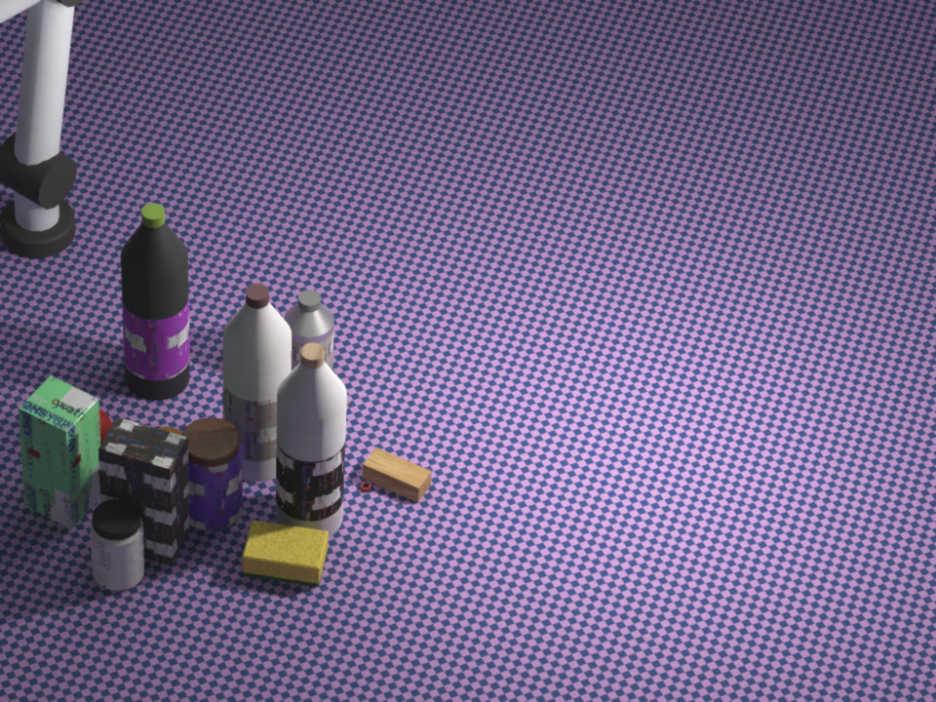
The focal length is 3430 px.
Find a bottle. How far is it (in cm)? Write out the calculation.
Pixel: (311, 445)
Edges: (276, 438), (344, 440)
Size in the image = √((344 − 276)² + (440 − 438)²) = 68 px
Actual size ≈ 8.6 cm
Distance = focal length × actual size / size in the image = 3430 × 8.6 / 68 = 433.8 cm
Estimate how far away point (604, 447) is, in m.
4.594
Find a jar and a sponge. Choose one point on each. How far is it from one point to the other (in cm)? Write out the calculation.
Jar: pixel (117, 544), depth ≈ 431.1 cm
Sponge: pixel (285, 553), depth ≈ 438.8 cm
Gap across the image ≈ 20.7 cm
Depth gap = 438.8 − 431.1 = 7.7 cm
Straight-line distance = √(gap across the image² + depth gap²) = √(20.7² + 7.7²) = 22.1 cm
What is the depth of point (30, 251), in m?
4.776
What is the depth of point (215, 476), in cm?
437.7
